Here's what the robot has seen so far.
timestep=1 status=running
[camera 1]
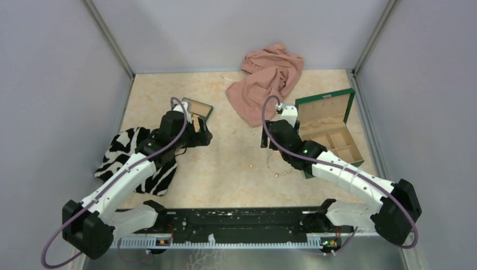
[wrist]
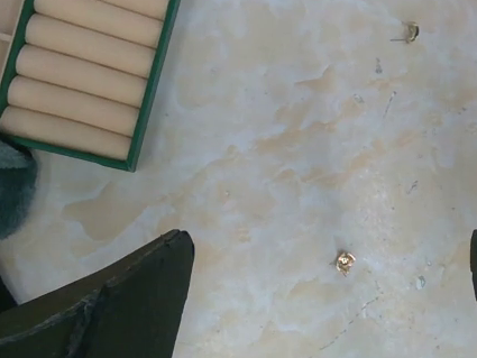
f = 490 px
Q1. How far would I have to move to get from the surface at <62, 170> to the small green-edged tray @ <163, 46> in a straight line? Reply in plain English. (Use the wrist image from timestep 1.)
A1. approx 8.8 cm

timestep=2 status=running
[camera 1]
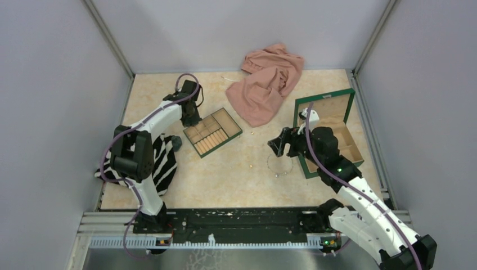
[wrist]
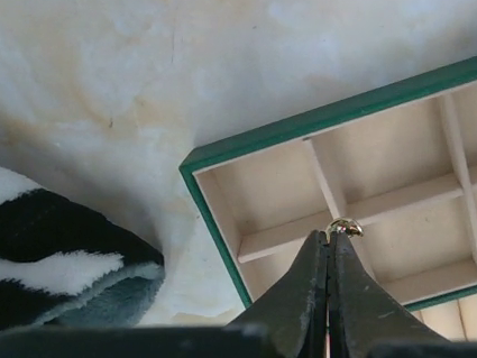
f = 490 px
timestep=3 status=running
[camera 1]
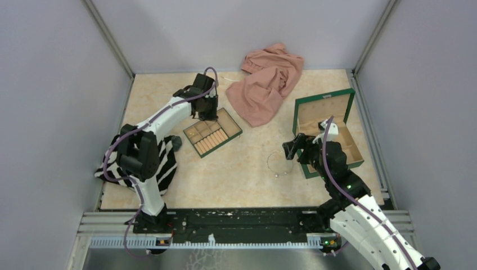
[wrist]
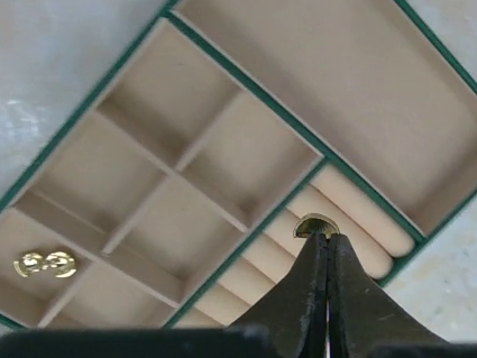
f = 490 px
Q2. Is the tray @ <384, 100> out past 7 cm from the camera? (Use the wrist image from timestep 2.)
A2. Yes.

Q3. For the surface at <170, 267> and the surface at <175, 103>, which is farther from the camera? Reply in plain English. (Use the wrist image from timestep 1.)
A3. The farther one is the surface at <175, 103>.

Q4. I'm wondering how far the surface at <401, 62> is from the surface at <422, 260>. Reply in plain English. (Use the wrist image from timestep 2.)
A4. Straight line: 8.8 cm.

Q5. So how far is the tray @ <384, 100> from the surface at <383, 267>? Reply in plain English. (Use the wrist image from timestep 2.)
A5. They're about 8.2 cm apart.

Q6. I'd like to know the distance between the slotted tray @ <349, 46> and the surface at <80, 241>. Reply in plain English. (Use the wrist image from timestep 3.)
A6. Around 14.1 cm, point to point.

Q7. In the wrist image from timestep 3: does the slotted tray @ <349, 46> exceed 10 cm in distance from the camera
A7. Yes.

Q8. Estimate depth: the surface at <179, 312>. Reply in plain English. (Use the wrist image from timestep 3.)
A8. 22.9 cm or so.

